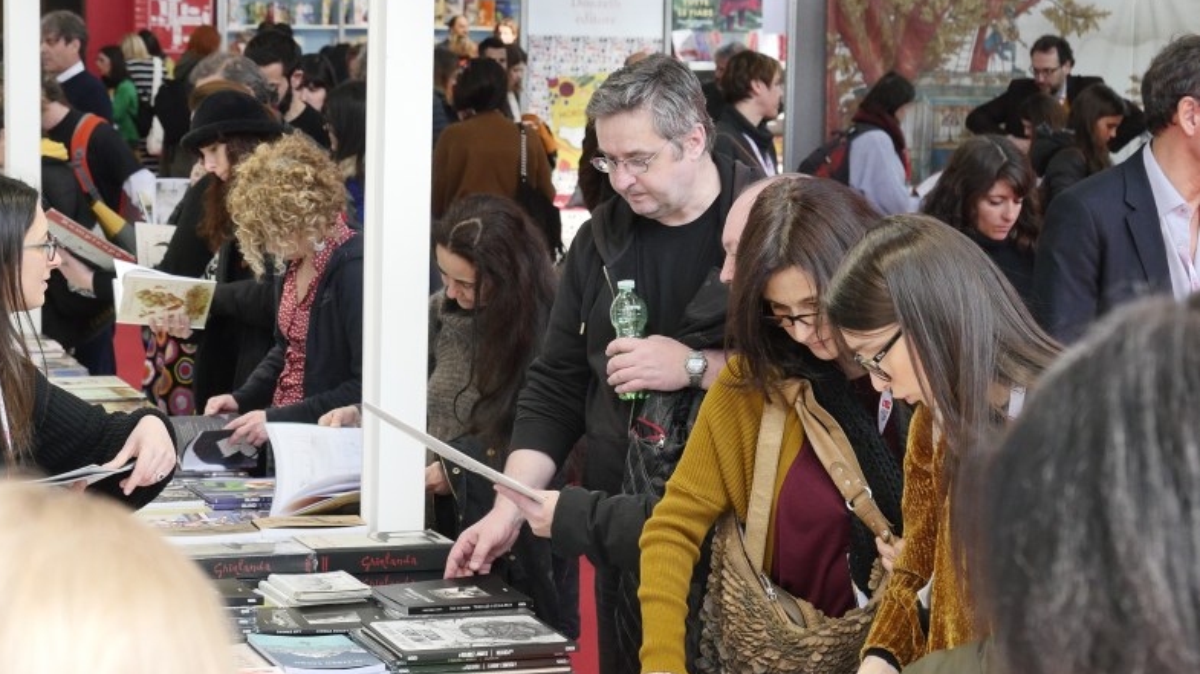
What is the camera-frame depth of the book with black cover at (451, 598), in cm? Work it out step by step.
Edges: (377, 602), (518, 591)
Real size across the line of sight ≈ 24.7 cm
Size in the image = sqrt((518 - 377)^2 + (602 - 591)^2) = 141 px
Focal length ≈ 1760 px
Distance from the camera = focal length * real size / size in the image = 1760 * 24.7 / 141 = 308.3 cm
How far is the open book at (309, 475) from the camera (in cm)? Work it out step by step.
Edges: (274, 467), (362, 467)
Real size across the line of sight ≈ 18.5 cm
Size in the image = 362 - 274 = 88 px
Distance from the camera = focal length * real size / size in the image = 1760 * 18.5 / 88 = 370.0 cm
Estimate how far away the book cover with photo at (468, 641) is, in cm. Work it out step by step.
Edges: (373, 641), (563, 635)
Real size across the line of sight ≈ 30.5 cm
Size in the image = sqrt((563 - 373)^2 + (641 - 635)^2) = 190 px
Distance from the camera = focal length * real size / size in the image = 1760 * 30.5 / 190 = 282.5 cm
